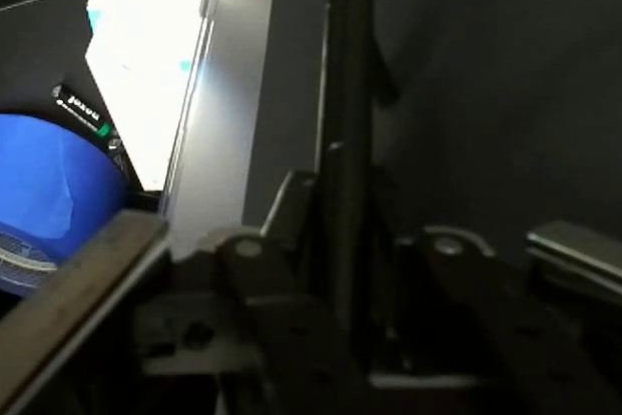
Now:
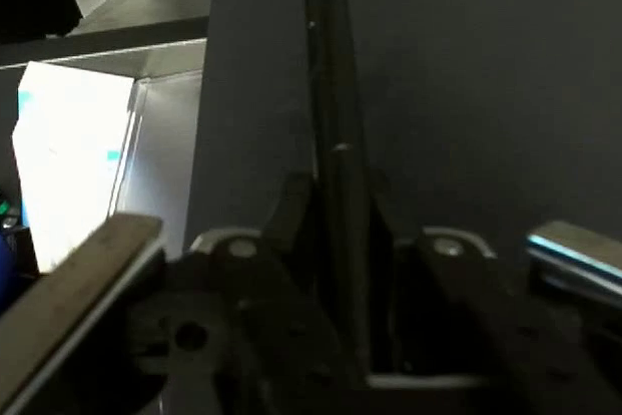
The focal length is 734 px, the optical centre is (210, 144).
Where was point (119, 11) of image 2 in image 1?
out of view
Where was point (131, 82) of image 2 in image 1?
out of view
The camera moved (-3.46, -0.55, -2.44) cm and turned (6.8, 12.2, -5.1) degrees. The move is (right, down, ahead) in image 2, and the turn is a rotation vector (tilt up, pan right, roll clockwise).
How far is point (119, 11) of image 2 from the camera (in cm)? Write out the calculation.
Match in image 1: out of view, so can't triangulate
Estimated depth: about 70.3 cm
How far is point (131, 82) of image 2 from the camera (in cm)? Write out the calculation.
Match in image 1: out of view, so can't triangulate
Estimated depth: about 38.2 cm
